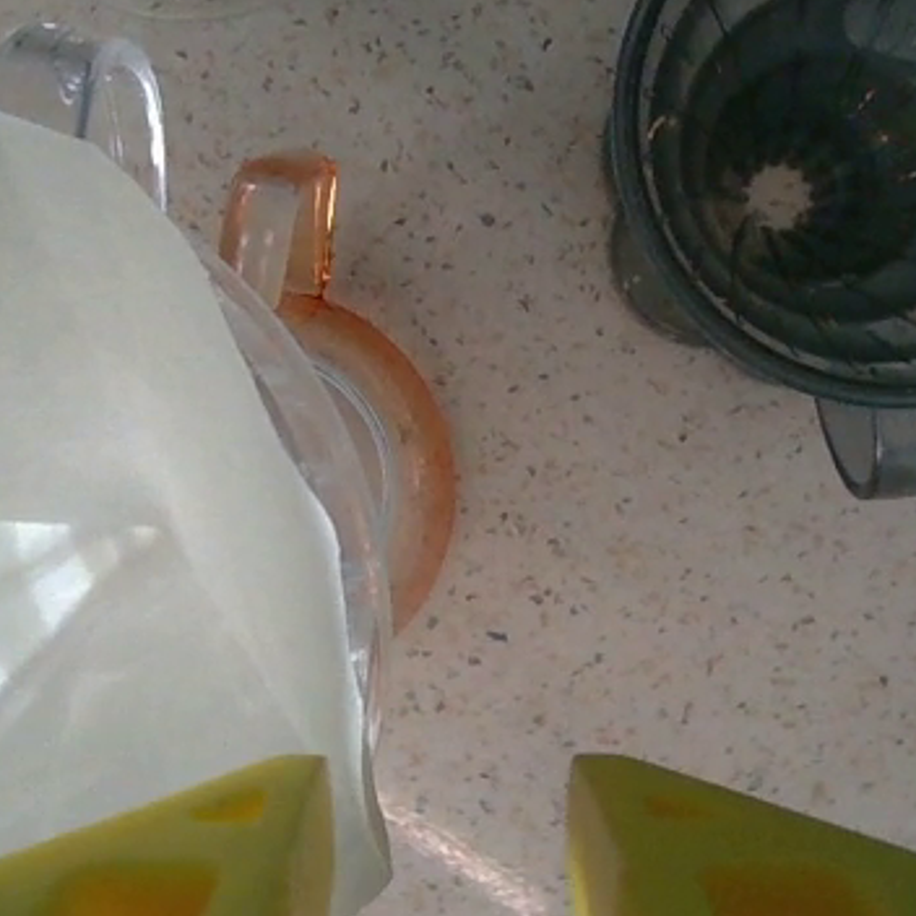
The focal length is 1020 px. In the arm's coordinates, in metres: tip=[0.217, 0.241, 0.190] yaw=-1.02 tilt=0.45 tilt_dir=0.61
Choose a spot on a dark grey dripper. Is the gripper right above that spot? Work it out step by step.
Dark grey dripper: at (899, 105)
Where the gripper would land: (466, 552)
Gap right in the picture ≈ 0.100 m
Gap up in the picture ≈ 0.106 m
Picture right, in the arm's axes = (cos(yaw), sin(yaw)) = (cos(-1.02), sin(-1.02)) = (0.523, -0.852)
Picture up, in the arm's axes = (-sin(yaw), cos(yaw)) = (0.852, 0.523)
Move = gap right * picture right + gap up * picture up = 0.100 * (0.523, -0.852) + 0.106 * (0.852, 0.523) = (0.143, -0.030) m
New position = tip + move = (0.217, 0.241) + (0.143, -0.030) = (0.360, 0.211) m
Distance to move = sqrt(0.143^2 + (-0.030)^2) = 0.146 m
Lined up (within 0.02 m)? 0.146 >= 0.02, so no
